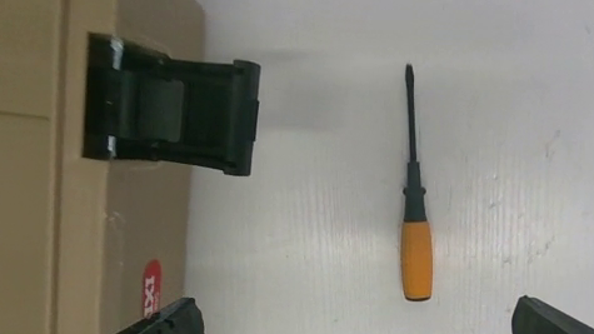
Copying the photo's arrangement of the red label at <150, 277> and the screwdriver at <415, 242> onto a shelf, which side would the screwdriver at <415, 242> occupy, left or right?
right
For an arm entering from the right edge of the camera's view, which of the red label at <150, 277> or the screwdriver at <415, 242> is first in line?
the screwdriver
